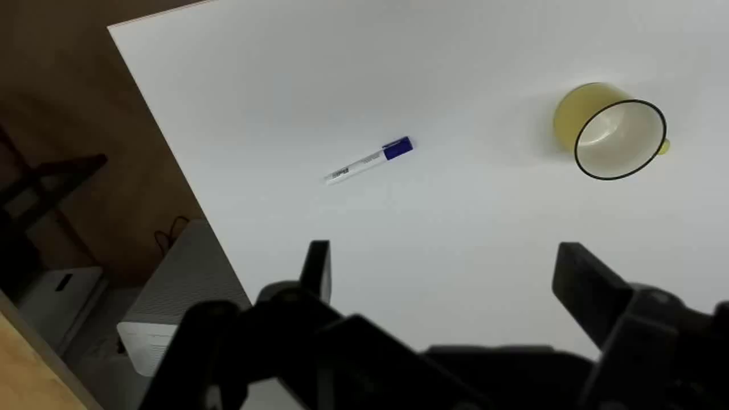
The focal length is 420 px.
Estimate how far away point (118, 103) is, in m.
1.33
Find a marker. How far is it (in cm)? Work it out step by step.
Pixel: (396, 148)
Edges: (325, 181), (410, 142)
Size in pixels = sqrt((410 - 325)^2 + (181 - 142)^2) = 94 px
Physical size: about 13.3 cm
Depth = focal length * physical size / size in pixels = 420 * 13.3 / 94 = 59.4 cm
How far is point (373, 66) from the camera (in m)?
0.52
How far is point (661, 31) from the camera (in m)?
0.49
